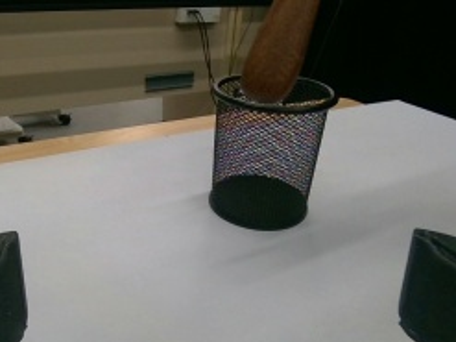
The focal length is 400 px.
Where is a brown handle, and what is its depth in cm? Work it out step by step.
Location: (277, 52)
Edge pixels: (255, 40), (304, 56)
Size in the image = √((304 - 255)² + (56 - 40)²) = 52 px
True size ≈ 2.8 cm
Depth = focal length × true size / size in the image = 400 × 2.8 / 52 = 21.5 cm
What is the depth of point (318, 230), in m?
0.316
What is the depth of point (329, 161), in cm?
42.4
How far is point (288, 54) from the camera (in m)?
0.214
